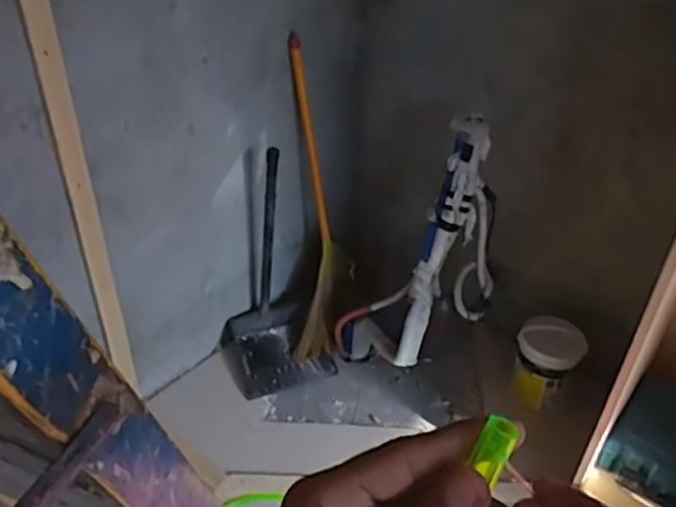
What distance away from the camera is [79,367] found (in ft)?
1.681

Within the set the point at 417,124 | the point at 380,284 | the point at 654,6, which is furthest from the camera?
the point at 380,284

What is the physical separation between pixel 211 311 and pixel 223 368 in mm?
173

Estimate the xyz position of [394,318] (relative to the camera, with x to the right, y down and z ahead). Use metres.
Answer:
(0.160, 0.185, 1.866)

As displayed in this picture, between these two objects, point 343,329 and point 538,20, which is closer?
point 538,20

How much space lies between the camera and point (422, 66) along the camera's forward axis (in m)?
1.685

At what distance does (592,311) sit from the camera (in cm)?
163.9

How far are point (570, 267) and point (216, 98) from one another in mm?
963

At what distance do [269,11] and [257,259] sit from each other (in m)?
0.644

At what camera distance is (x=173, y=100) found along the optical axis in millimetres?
1433

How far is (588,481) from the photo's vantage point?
4.883 ft

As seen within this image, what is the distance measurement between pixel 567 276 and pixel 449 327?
0.349 meters

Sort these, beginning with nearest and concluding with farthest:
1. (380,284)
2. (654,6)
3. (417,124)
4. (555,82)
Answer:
(654,6)
(555,82)
(417,124)
(380,284)

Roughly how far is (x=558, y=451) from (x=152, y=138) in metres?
1.236

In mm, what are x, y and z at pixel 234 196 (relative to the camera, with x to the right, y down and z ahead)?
(-264, -146, 1684)

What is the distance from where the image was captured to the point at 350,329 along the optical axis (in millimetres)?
1861

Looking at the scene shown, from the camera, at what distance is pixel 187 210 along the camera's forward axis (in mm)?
1576

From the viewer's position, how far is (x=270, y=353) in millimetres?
1865

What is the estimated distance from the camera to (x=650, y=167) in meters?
1.520

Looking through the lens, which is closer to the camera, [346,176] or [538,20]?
[538,20]

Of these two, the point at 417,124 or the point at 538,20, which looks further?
the point at 417,124

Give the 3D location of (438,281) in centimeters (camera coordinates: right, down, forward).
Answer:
(26.0, 7.3, 169.8)

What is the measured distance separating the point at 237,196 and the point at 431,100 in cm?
56.1
